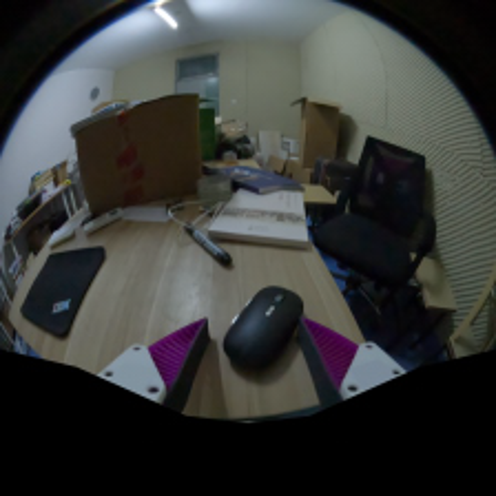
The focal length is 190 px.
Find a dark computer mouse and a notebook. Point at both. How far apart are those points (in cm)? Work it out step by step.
Dark computer mouse: at (262, 328), depth ≈ 15.7 cm
Notebook: at (277, 218), depth ≈ 37.5 cm
Difference in the image plane ≈ 13.6 cm
Depth difference = 37.5 − 15.7 = 21.8 cm
Total distance = √(difference in the image plane² + depth difference²) = √(13.6² + 21.8²) = 25.7 cm
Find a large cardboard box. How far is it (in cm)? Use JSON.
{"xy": [319, 127], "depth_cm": 159.8}
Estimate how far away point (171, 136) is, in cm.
42.7
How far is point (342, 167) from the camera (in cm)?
143.5
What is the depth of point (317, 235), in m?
0.847
